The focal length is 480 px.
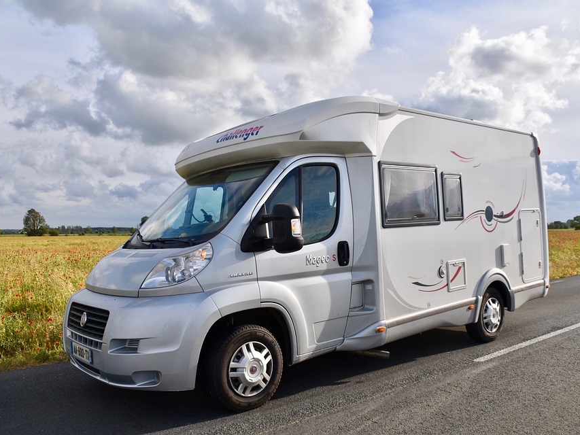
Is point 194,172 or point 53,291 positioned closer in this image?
point 194,172

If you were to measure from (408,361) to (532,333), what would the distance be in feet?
7.48

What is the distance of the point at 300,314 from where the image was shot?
437cm

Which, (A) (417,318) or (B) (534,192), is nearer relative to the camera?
(A) (417,318)

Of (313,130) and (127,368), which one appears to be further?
(313,130)

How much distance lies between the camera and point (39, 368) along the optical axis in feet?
18.1

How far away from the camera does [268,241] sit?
4.16 metres

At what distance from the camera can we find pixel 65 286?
8.14 m

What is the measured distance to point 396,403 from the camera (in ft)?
13.7

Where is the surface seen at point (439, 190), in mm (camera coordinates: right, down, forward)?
(1782, -320, 5715)

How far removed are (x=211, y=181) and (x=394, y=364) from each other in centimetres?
285

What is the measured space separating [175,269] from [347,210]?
1.83 m

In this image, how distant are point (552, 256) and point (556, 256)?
0.14 m

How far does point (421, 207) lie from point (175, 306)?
9.99ft

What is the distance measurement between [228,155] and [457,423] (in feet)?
10.6

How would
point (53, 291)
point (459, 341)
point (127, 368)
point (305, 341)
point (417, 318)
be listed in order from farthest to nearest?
point (53, 291) > point (459, 341) > point (417, 318) > point (305, 341) > point (127, 368)

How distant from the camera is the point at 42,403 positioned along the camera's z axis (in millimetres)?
4447

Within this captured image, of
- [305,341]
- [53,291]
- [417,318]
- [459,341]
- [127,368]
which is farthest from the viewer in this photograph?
[53,291]

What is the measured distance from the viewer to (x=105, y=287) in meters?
4.17

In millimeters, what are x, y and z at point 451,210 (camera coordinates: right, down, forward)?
(1967, -87, 5829)

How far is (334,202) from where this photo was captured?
15.8 feet

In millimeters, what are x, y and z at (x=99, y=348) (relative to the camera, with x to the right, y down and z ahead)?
(-1525, 1048, 3893)

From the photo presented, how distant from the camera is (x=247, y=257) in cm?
412
